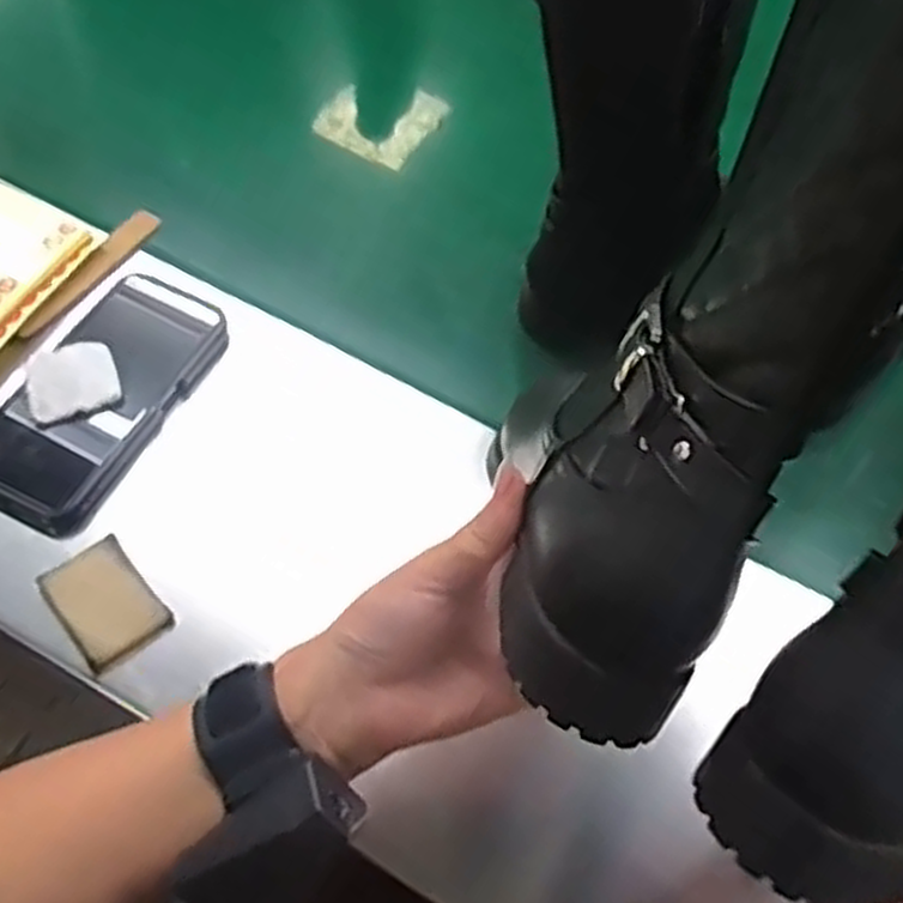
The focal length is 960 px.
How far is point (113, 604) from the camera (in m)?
0.495
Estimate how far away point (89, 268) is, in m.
0.608
